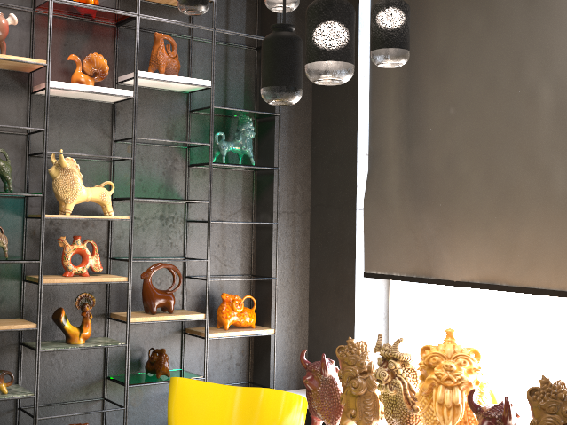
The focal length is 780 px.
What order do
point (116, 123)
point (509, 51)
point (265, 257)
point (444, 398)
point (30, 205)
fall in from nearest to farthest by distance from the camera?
point (444, 398) → point (509, 51) → point (30, 205) → point (116, 123) → point (265, 257)

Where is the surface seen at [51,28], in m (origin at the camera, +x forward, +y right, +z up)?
(3.95, -1.20, 0.95)

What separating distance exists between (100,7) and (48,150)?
0.83m

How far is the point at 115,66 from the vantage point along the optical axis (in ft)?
14.6

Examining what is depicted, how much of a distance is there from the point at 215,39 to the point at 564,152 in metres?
2.04

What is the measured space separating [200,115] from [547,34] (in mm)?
2070

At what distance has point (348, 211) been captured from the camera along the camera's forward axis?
481cm

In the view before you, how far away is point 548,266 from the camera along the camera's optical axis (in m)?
3.71

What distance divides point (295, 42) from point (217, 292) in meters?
2.85

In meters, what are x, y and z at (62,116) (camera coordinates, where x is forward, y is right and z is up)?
(4.27, -1.22, 0.53)

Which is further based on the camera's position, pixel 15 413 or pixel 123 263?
pixel 123 263

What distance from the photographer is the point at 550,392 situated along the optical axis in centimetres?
297

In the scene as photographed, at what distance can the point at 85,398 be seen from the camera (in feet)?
14.3

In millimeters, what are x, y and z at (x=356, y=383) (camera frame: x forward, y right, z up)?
(3752, 339, -802)

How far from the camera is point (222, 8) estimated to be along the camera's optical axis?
4.90m

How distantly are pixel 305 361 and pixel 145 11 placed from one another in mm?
2227

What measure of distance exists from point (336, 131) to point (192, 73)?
0.97m

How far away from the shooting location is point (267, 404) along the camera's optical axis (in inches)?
134

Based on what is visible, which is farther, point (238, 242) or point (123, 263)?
point (238, 242)

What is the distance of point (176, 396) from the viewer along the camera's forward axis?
3577 mm

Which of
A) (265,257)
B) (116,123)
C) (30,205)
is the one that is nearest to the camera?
(30,205)

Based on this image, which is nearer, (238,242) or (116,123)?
(116,123)

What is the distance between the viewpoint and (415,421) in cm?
359
